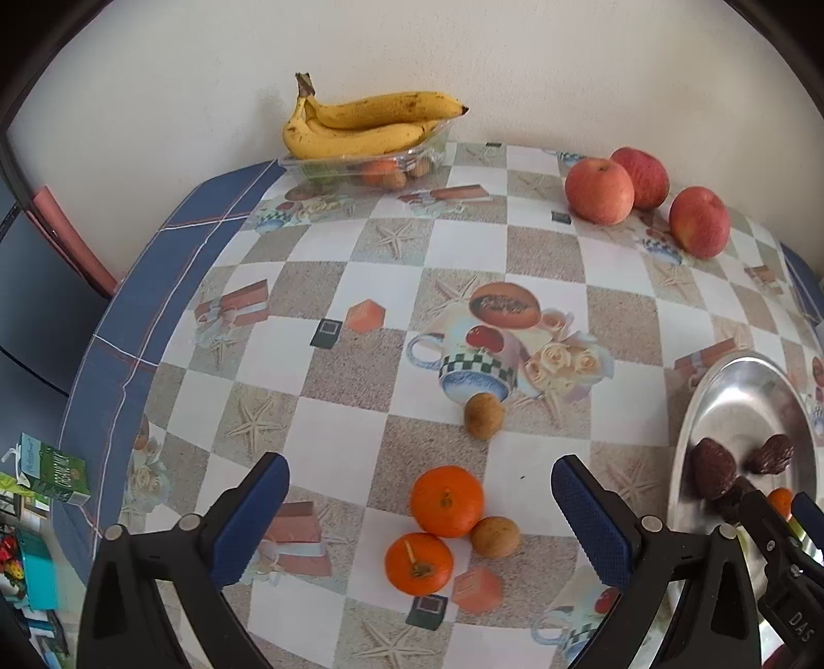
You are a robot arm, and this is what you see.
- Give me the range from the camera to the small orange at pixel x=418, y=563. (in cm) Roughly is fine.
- Its depth is about 13 centimeters.
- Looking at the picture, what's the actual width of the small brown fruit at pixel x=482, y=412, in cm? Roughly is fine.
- I'd estimate 2 centimeters.
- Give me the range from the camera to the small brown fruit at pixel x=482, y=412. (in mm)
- The small brown fruit at pixel x=482, y=412 sits about 175 millimeters away.
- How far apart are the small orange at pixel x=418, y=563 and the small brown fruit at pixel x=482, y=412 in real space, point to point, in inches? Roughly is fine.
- Close to 4 inches.
